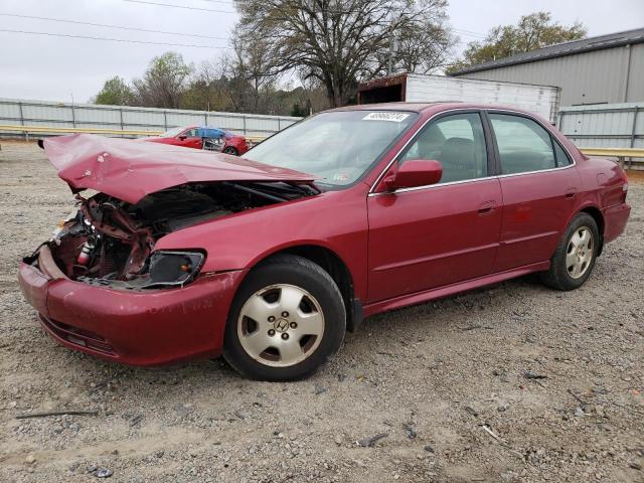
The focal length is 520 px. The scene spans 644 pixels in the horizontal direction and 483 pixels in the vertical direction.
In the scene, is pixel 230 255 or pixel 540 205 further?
pixel 540 205

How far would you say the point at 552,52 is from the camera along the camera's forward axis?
1086 inches

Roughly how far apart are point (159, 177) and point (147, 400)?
113 cm

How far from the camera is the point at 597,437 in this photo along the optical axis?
96.1 inches

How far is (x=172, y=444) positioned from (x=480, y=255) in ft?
7.79

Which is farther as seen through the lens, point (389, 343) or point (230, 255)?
point (389, 343)

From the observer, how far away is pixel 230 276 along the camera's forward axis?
2561 millimetres

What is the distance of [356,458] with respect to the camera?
226 centimetres

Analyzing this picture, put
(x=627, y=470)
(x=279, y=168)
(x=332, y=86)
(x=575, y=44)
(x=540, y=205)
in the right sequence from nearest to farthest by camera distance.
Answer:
(x=627, y=470), (x=279, y=168), (x=540, y=205), (x=575, y=44), (x=332, y=86)

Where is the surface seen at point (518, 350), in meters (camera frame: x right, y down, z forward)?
(1.27, 0.70, 3.37)

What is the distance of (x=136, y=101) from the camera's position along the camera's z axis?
2445 inches

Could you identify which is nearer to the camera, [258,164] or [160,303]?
[160,303]

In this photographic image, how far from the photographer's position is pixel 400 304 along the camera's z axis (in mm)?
3303

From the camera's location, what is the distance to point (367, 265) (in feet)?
10.1

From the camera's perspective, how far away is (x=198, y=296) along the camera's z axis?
2496 mm

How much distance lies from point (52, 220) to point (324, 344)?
5374 mm

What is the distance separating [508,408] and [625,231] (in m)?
5.43

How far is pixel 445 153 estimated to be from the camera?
3.59 meters

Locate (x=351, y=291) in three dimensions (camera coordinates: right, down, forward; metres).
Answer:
(0.17, 0.29, 3.06)

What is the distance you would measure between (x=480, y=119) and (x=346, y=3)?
35.8m

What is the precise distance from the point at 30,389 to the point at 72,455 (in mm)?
667

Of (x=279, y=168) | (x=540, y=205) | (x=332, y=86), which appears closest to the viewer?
(x=279, y=168)

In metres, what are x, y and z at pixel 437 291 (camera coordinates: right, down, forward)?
(0.77, 0.33, 3.50)
